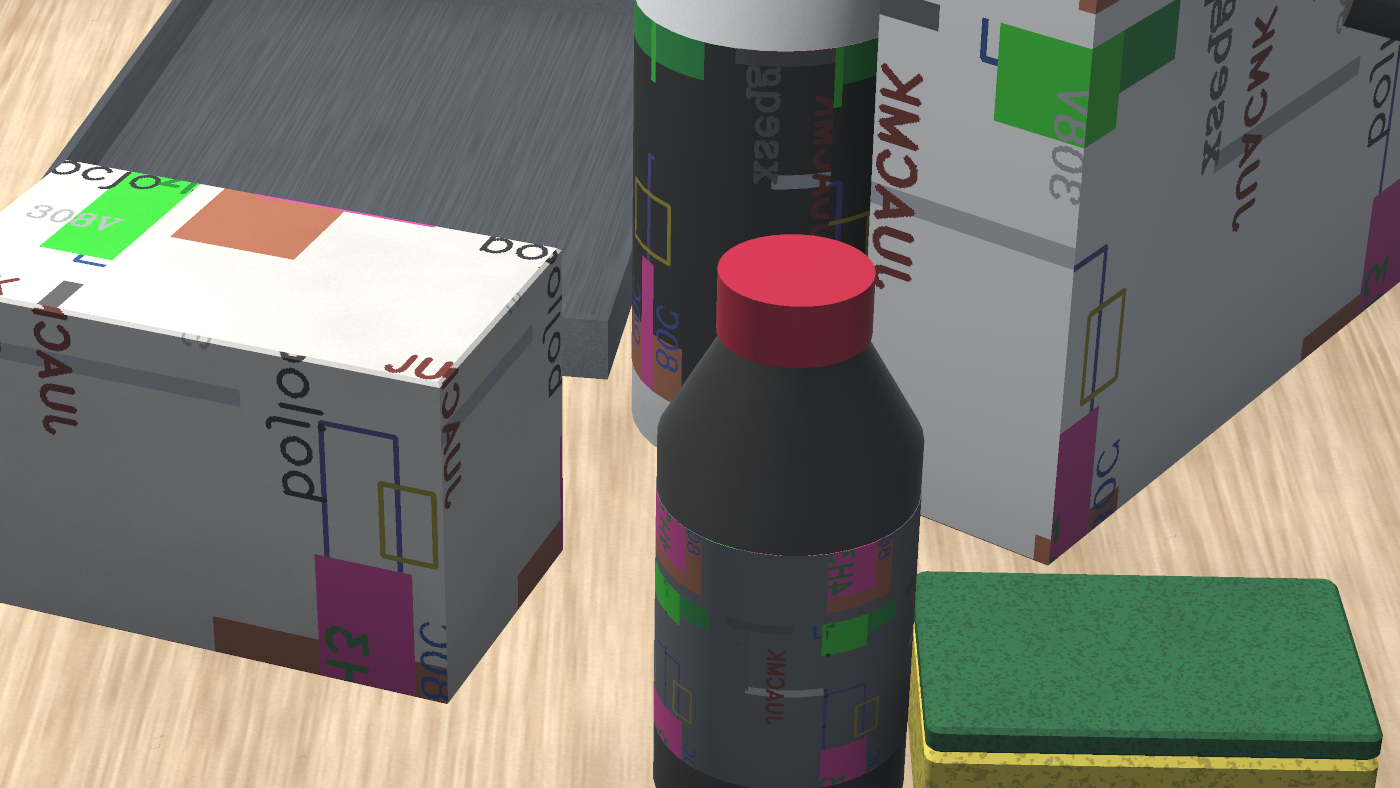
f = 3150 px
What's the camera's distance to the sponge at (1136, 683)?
about 0.626 m
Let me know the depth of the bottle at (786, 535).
about 0.594 m
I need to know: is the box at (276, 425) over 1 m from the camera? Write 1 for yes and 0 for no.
0
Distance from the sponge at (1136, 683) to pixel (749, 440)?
about 0.098 m
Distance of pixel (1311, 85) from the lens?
about 0.761 m
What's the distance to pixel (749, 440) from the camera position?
about 0.592 m
